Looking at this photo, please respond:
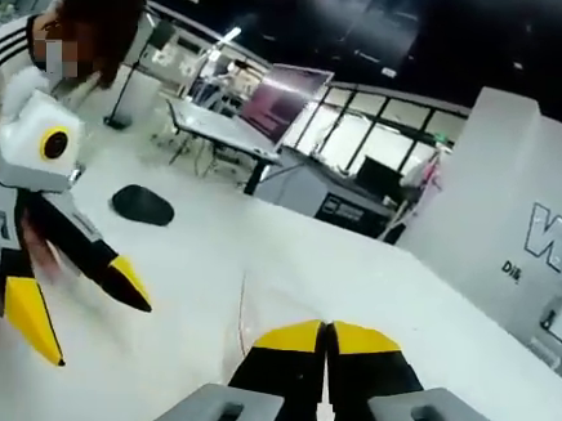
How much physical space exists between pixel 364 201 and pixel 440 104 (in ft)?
7.641

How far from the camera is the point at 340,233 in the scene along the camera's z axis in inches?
34.28

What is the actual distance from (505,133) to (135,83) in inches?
173.76

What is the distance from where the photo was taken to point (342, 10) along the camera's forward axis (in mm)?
566

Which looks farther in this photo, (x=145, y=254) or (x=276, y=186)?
(x=276, y=186)

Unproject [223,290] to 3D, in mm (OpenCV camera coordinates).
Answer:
(-74, 101, 330)

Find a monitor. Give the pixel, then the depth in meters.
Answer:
(290, 102), 0.668 meters

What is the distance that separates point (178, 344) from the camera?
21.8cm

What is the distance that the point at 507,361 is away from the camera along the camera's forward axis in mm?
447

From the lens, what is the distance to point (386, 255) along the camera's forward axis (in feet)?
2.935

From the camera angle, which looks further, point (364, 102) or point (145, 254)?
point (364, 102)

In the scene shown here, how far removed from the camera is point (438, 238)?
8.090ft

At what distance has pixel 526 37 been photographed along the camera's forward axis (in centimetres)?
121.4

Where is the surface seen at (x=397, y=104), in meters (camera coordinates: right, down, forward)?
(1.929, -1.783, 4.025)

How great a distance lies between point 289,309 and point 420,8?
69.9cm

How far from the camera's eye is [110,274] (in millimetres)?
175

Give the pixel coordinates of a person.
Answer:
(7,70)

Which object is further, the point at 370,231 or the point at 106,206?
the point at 370,231

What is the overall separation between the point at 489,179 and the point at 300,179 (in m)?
1.950
